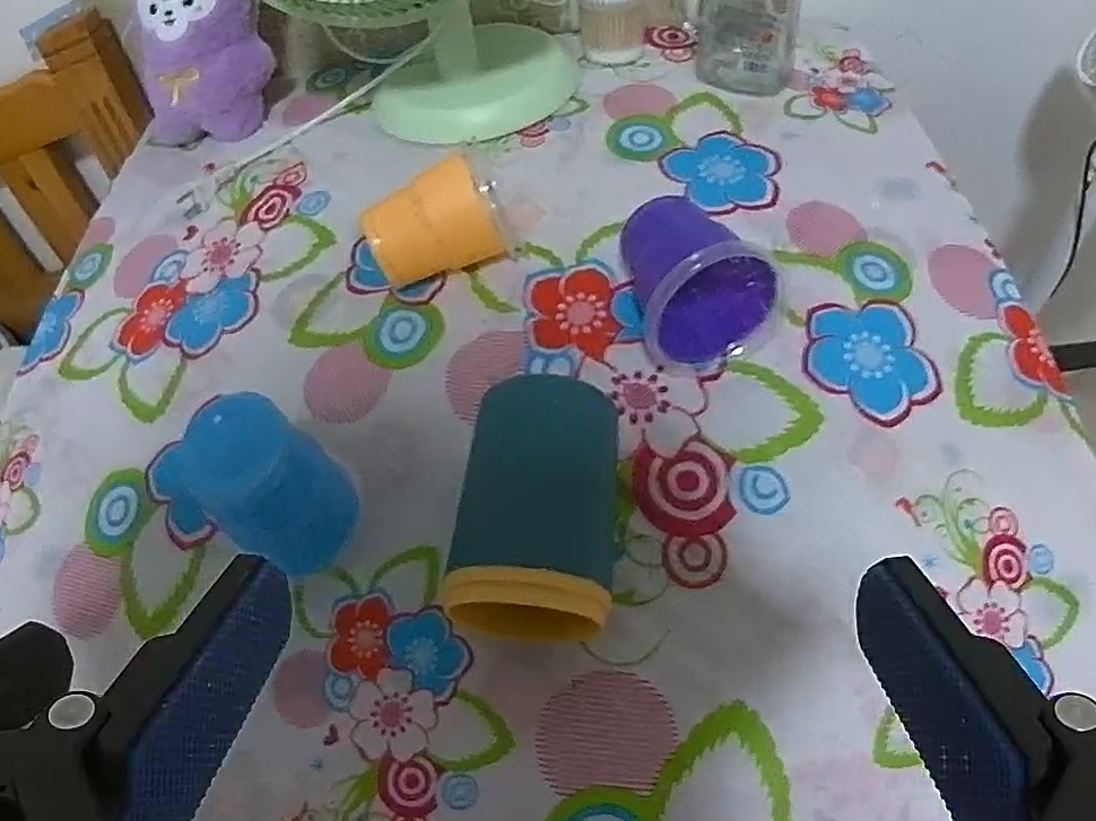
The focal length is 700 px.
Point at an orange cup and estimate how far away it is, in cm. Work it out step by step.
Location: (434, 233)
Edges: (375, 260), (488, 200)
Apparent size = √((488 - 375)² + (260 - 200)²) = 128 px
True size ≈ 7.4 cm
Distance from the camera = focal length × true size / apparent size = 700 × 7.4 / 128 = 40.5 cm
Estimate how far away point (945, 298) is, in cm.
38.2
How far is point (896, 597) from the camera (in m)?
0.095
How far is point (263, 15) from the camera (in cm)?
56.4
